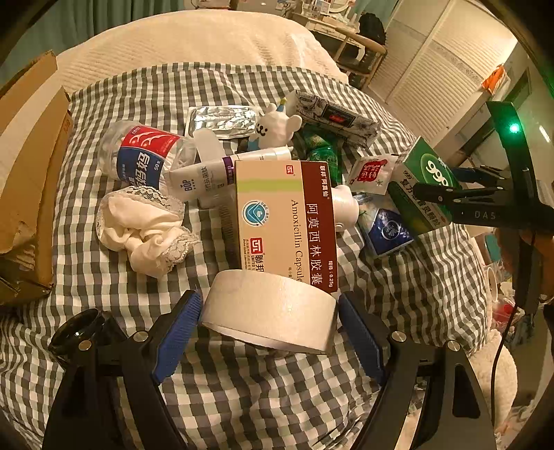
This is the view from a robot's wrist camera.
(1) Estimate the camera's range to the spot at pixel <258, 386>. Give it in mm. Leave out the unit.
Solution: 145
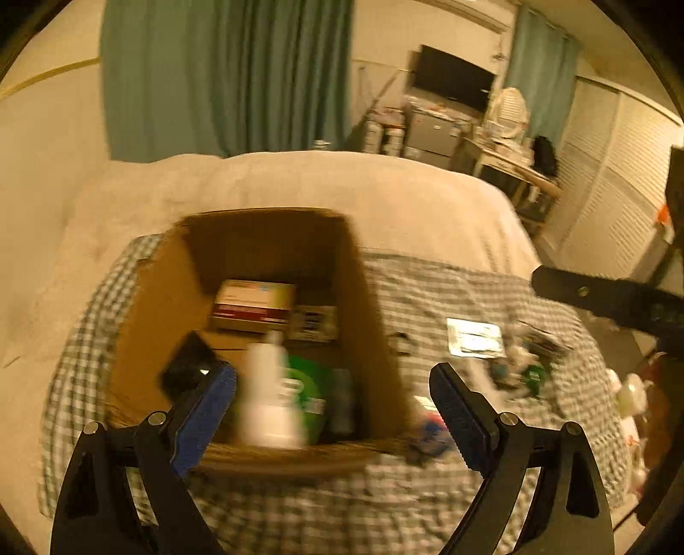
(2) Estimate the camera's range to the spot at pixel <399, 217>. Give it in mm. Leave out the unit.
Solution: 530
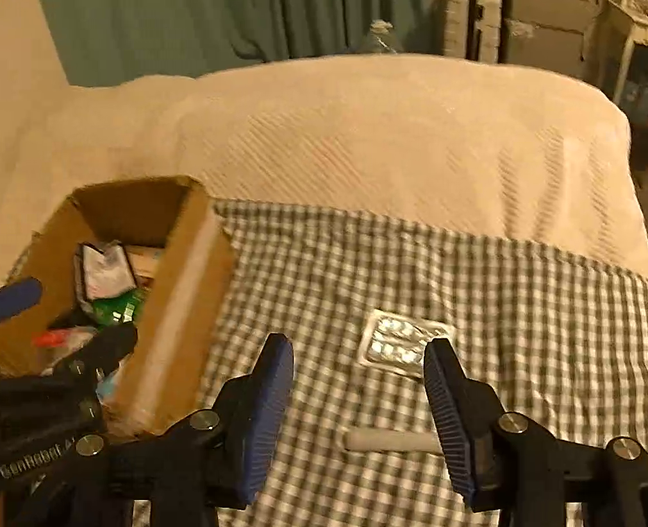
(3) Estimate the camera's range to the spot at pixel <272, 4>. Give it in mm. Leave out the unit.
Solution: 2197
